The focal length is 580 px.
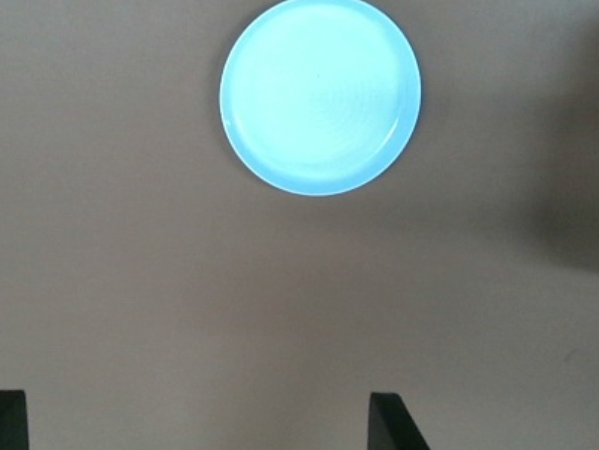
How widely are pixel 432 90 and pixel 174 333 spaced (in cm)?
36.4

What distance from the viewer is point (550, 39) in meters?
0.554

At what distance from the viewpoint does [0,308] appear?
0.605m

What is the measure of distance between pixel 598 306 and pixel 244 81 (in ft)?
1.427

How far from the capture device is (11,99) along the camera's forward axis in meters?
0.536

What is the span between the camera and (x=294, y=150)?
565 mm

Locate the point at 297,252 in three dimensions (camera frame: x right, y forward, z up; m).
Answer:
(-0.004, 0.605, -0.028)

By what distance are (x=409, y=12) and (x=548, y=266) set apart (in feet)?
0.967

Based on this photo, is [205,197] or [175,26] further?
[205,197]

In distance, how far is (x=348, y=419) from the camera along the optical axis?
0.672 m

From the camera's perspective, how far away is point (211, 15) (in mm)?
525

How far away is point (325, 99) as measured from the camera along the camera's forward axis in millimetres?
553

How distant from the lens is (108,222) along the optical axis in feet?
1.910

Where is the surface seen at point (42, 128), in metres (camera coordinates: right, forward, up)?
(-0.254, 0.547, 0.096)

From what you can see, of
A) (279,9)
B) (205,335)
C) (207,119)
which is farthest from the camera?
(205,335)

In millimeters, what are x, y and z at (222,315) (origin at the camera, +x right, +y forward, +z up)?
(-84, 622, -97)

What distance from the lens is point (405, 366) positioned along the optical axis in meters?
0.654

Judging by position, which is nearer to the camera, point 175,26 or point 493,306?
point 175,26

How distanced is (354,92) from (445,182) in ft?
0.425

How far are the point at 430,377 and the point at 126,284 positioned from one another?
1.136ft

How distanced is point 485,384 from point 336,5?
0.434m

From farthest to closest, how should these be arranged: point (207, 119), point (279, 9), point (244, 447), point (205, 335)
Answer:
point (244, 447), point (205, 335), point (207, 119), point (279, 9)

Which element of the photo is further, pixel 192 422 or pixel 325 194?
pixel 192 422
